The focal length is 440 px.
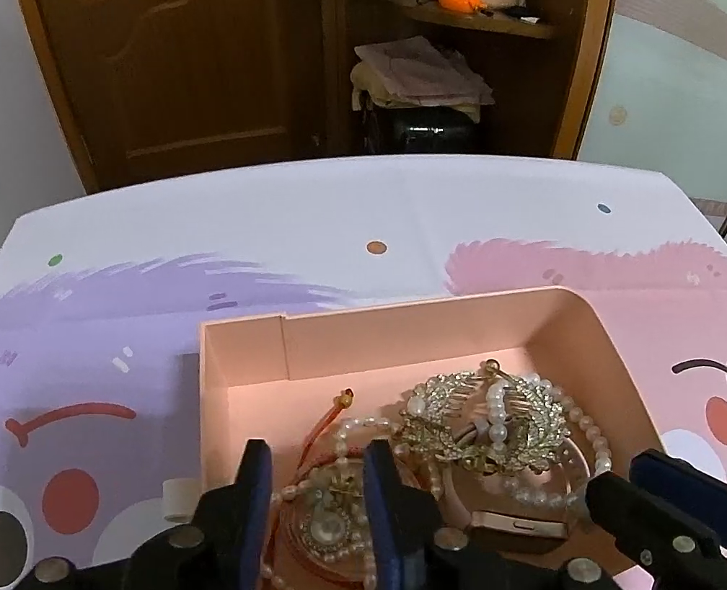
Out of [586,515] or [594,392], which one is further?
[594,392]

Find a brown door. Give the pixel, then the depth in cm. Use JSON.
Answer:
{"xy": [184, 14], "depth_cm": 100.6}

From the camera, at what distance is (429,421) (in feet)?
0.58

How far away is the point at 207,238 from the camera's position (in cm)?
28.0

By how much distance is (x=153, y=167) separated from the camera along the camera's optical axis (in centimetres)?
134.1

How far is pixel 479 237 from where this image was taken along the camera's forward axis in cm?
29.3

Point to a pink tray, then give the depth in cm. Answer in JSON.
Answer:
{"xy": [465, 327], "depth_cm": 20.5}

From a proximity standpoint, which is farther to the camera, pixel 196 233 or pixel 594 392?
pixel 196 233

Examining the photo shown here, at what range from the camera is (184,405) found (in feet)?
0.65

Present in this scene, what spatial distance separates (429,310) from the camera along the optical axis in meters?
0.19

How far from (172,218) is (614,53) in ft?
2.73

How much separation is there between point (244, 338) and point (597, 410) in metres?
0.17

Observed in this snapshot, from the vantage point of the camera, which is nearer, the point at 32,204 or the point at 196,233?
the point at 196,233

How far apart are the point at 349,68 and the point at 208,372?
50.65 inches

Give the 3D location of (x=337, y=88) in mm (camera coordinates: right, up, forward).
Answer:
(-63, 638, 1268)

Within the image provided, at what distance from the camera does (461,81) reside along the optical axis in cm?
99.7

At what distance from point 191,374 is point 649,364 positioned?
10.38 inches

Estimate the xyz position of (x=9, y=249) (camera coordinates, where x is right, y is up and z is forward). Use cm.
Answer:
(-28.3, 4.6, 27.6)

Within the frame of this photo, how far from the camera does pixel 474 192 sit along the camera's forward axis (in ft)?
1.08
